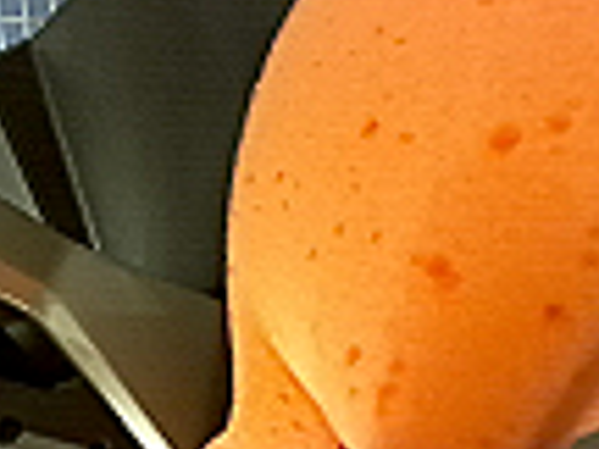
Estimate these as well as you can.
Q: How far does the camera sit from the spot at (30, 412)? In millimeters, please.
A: About 180 mm
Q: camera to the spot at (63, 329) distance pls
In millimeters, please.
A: About 184 mm
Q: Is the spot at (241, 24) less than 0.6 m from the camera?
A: Yes
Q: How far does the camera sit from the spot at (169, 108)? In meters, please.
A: About 0.337 m
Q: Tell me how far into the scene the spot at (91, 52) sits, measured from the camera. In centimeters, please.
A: About 36.7 cm
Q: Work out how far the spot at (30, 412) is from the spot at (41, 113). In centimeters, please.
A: About 28.0 cm
